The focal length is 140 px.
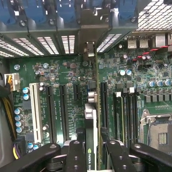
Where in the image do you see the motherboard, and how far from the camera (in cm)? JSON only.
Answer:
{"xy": [60, 71], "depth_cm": 21.3}

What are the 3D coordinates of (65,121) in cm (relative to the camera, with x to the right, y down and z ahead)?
(-3.2, 5.4, 21.5)

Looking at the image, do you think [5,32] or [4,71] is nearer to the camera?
[5,32]

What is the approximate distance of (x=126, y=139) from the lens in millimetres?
225

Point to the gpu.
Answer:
[90,123]

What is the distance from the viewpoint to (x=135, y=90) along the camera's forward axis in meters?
0.211

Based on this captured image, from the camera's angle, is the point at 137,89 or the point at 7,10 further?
the point at 137,89

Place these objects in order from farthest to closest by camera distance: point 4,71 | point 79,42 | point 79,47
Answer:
1. point 4,71
2. point 79,47
3. point 79,42

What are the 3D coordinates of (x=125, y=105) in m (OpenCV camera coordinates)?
(0.062, 0.031, 0.221)

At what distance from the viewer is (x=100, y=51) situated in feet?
0.654

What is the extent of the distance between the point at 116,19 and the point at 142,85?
14.6cm

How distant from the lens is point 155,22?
6.24 inches

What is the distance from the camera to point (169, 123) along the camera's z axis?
231 mm

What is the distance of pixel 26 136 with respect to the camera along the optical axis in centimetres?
20.9

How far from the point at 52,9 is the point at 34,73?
12.9cm

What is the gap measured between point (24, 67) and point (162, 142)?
0.820 ft

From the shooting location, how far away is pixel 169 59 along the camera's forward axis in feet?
0.749

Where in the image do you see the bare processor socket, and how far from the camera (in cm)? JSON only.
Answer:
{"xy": [162, 134], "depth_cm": 23.0}

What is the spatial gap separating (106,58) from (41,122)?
0.139 meters

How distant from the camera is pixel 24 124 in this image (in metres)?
0.209
